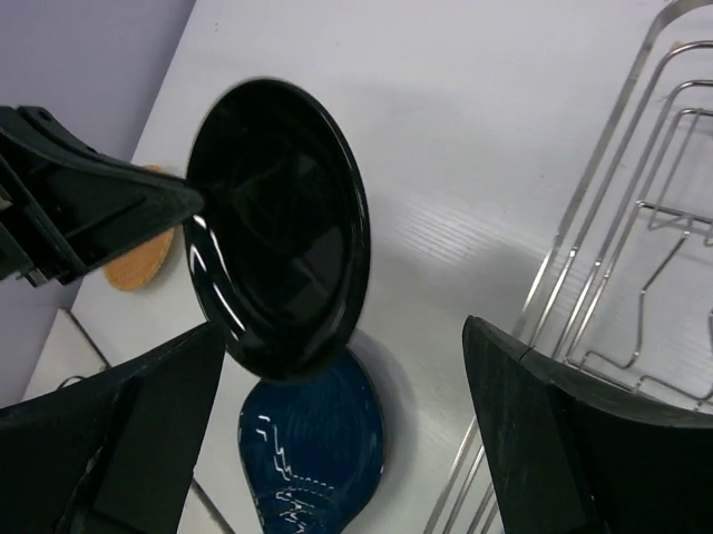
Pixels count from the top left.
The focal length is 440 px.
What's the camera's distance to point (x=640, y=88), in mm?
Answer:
304 mm.
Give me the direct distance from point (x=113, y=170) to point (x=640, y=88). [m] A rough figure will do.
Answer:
0.35 m.
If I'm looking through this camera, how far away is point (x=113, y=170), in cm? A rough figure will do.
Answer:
25 cm.
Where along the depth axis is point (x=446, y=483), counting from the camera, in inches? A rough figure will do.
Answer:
13 in.
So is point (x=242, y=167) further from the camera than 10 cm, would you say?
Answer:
Yes.
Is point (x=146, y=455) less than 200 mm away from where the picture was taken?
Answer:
Yes.
